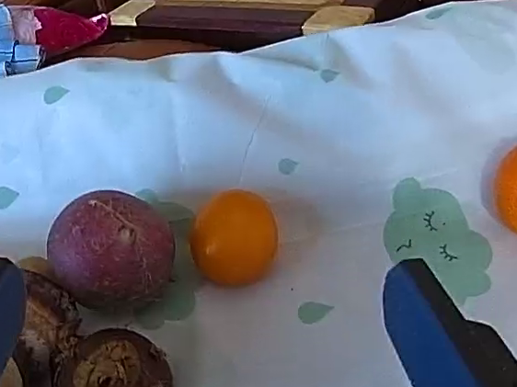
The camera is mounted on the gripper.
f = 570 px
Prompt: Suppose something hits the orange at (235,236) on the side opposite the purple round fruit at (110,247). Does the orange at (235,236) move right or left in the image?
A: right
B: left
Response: B

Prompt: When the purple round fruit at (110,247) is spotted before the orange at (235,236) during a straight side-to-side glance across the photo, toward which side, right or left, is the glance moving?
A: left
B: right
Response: B

